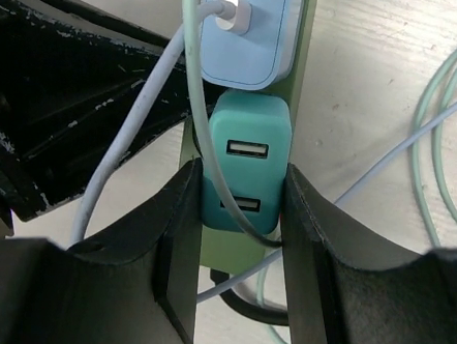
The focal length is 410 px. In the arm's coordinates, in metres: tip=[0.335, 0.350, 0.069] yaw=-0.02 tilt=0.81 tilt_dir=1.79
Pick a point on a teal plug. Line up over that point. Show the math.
Teal plug: pixel (246, 149)
Spot straight below the gripper: (242, 173)
Offset right in the image ~ 0.007 m
Offset up in the image ~ 0.012 m
Image right, in the arm's axes = (cos(yaw), sin(yaw)) = (cos(-0.02), sin(-0.02)) = (1.000, -0.020)
Image up, in the arm's axes = (-sin(yaw), cos(yaw)) = (0.020, 1.000)
Move = offset right * image right + offset up * image up = 0.007 * (1.000, -0.020) + 0.012 * (0.020, 1.000) = (0.007, 0.012) m
New position = tip + move = (0.335, 0.350) + (0.007, 0.012) = (0.342, 0.362) m
Distance to move = sqrt(0.007**2 + 0.012**2) = 0.014 m
Already lined up (within 0.02 m)? 0.014 < 0.02, so yes
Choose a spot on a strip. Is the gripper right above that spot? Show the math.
Strip: pixel (236, 251)
Spot straight below the gripper: (242, 173)
Offset right in the image ~ -0.008 m
Offset up in the image ~ -0.039 m
Image right, in the arm's axes = (cos(yaw), sin(yaw)) = (cos(-0.02), sin(-0.02)) = (1.000, -0.020)
Image up, in the arm's axes = (-sin(yaw), cos(yaw)) = (0.020, 1.000)
Move = offset right * image right + offset up * image up = -0.008 * (1.000, -0.020) + (-0.039) * (0.020, 1.000) = (-0.009, -0.039) m
New position = tip + move = (0.335, 0.350) + (-0.009, -0.039) = (0.326, 0.311) m
Distance to move = sqrt((-0.009)**2 + (-0.039)**2) = 0.040 m
Lined up (within 0.02 m)? 0.040 >= 0.02, so no
